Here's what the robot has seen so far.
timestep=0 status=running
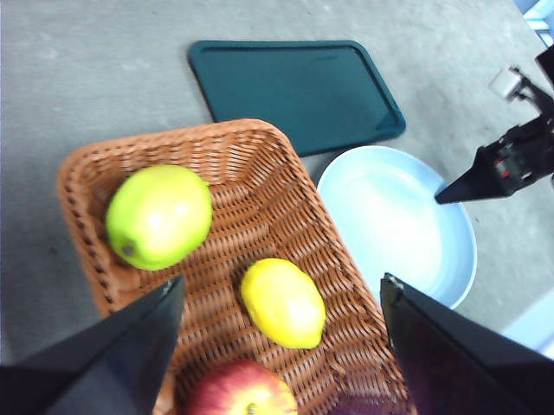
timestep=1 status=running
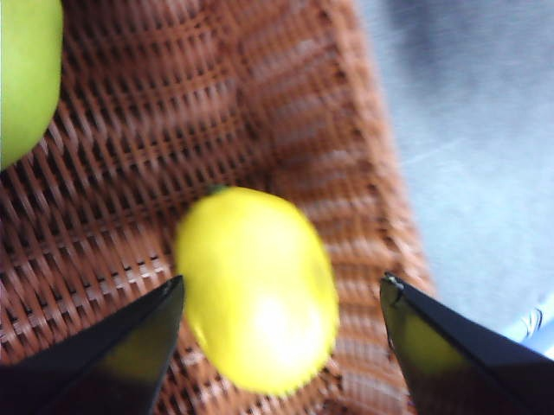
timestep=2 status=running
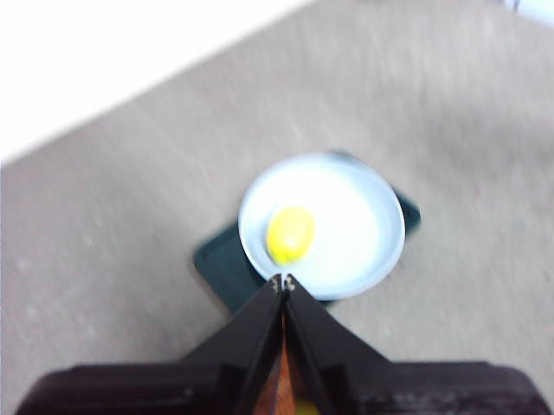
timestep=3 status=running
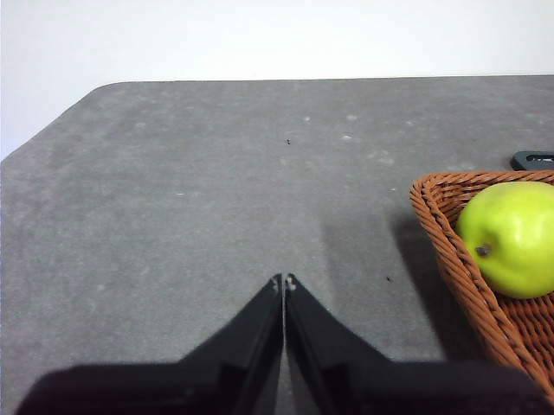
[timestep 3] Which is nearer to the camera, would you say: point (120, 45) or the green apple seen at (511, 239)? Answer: green apple seen at (511, 239)
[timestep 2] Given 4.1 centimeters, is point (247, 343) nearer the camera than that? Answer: no
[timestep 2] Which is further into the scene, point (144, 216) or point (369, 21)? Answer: point (369, 21)
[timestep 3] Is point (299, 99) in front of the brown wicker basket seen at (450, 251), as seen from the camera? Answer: no
